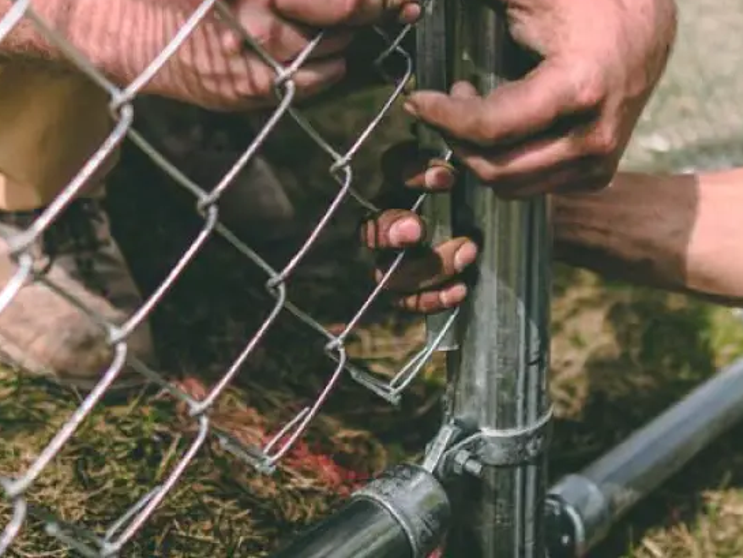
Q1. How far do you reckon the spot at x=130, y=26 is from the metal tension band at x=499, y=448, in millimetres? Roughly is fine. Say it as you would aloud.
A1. Three hundred fifty-nine millimetres

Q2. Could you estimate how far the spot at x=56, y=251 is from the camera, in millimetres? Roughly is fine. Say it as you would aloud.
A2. One thousand three hundred seventy-three millimetres

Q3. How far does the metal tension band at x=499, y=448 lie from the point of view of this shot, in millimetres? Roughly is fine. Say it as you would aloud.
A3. One thousand ninety-five millimetres

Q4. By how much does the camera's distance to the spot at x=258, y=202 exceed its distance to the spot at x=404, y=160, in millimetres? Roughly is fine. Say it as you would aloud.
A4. Five hundred fifty-three millimetres

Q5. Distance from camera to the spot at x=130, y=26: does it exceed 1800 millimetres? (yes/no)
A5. No

